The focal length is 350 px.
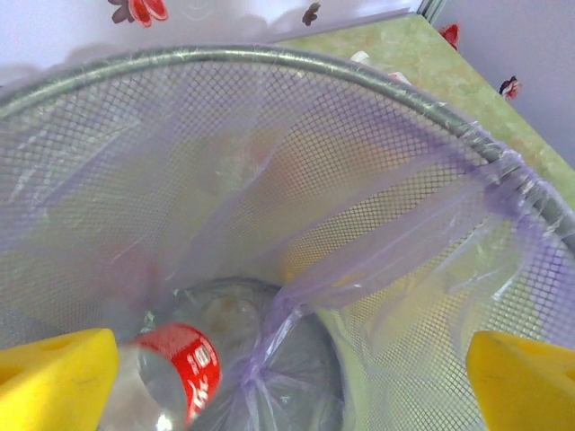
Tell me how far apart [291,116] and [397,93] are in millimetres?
53

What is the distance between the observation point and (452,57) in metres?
0.683

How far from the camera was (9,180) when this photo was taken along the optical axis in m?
0.128

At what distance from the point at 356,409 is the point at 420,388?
11.0 centimetres

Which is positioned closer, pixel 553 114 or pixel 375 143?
pixel 375 143

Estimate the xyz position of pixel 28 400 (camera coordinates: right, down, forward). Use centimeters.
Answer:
(-4.7, 3.4, 6.4)

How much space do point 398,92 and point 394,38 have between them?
601 mm

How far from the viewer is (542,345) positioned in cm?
7.7

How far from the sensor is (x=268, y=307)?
38.2 cm

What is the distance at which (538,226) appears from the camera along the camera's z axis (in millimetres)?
154

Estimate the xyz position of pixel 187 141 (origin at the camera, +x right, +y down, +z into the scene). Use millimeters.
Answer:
(-51, -37, 179)

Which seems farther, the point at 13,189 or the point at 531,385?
the point at 13,189

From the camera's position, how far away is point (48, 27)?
419 millimetres

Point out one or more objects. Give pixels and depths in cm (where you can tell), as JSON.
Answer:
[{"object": "lavender liner bag", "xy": [377, 270], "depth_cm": 23.6}, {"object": "red-labelled bottle", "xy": [181, 378]}]

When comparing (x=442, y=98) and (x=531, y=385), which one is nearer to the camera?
(x=531, y=385)

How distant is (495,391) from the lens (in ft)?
0.265

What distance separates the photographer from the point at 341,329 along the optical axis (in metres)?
0.340

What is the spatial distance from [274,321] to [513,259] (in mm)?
262
